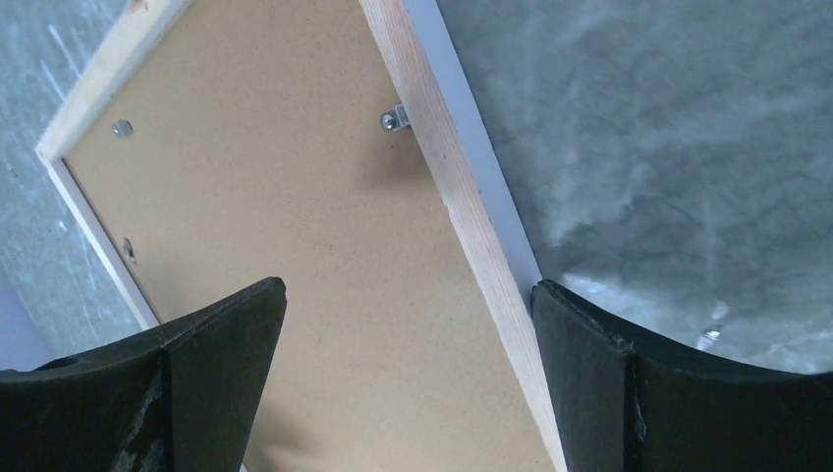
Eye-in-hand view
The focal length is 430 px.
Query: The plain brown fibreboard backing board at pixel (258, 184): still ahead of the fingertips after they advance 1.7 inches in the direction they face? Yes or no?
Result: Yes.
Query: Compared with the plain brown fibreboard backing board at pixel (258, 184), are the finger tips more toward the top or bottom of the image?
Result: Bottom.
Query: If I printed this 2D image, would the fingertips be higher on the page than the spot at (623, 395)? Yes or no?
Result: Yes.
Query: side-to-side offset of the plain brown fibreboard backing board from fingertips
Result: Left by 3.2 inches.
